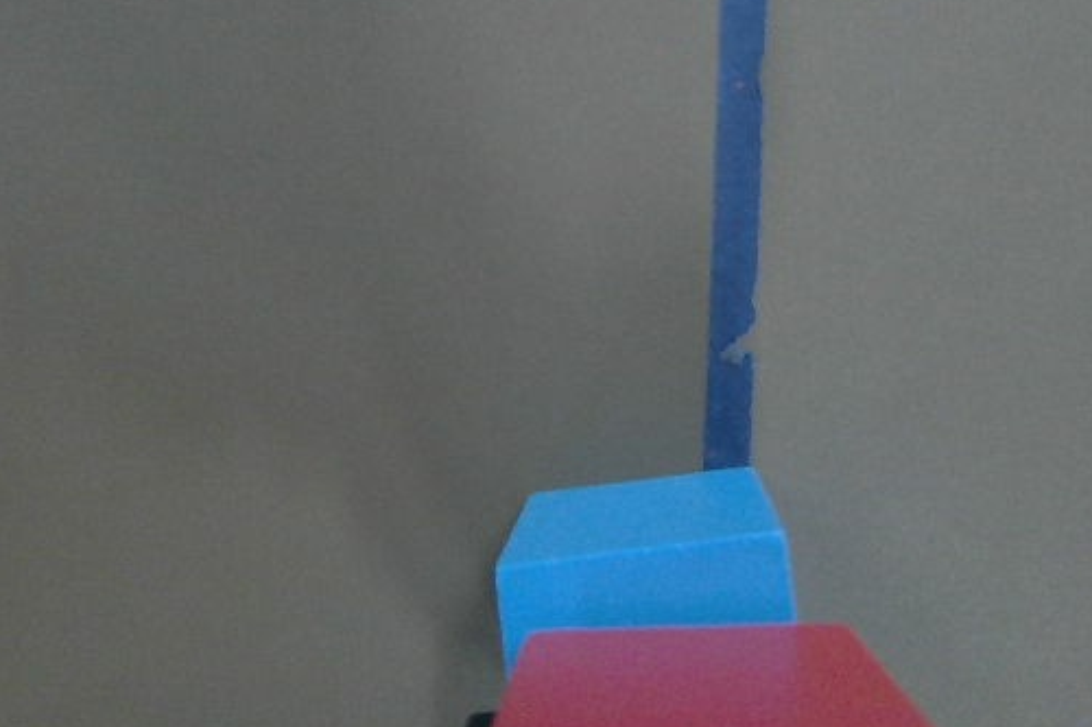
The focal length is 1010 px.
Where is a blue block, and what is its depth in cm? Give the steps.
Location: (645, 568)
Edge pixels: (497, 589), (785, 535)
Apparent span = sqrt((785 - 497)**2 + (589 - 535)**2) = 293 px
Actual span ~ 4.8 cm
Depth = focal length * actual span / apparent span = 1010 * 4.8 / 293 = 16.5 cm
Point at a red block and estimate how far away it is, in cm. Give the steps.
Location: (713, 682)
Edge pixels: (512, 680), (894, 680)
Apparent span = 894 - 512 = 382 px
Actual span ~ 5.2 cm
Depth = focal length * actual span / apparent span = 1010 * 5.2 / 382 = 13.7 cm
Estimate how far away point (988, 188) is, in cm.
21.6
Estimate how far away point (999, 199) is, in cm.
21.6
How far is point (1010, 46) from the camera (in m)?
0.22
